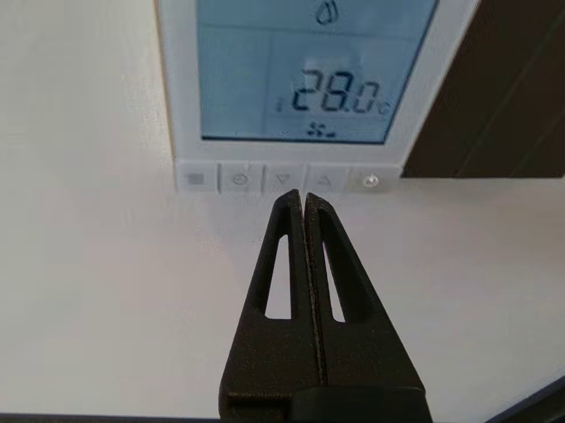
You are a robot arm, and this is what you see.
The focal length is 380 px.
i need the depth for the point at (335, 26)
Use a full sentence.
From the viewpoint of this photo, the point at (335, 26) is 4.0 inches away.
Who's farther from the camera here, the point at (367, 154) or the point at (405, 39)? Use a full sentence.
When the point at (367, 154) and the point at (405, 39) are compared by camera distance, the farther is the point at (367, 154).
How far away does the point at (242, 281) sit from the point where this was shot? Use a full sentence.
From the viewpoint of this photo, the point at (242, 281) is 8.4 inches away.
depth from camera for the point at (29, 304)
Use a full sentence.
The z-distance from the camera to the point at (29, 304) is 8.0 inches.
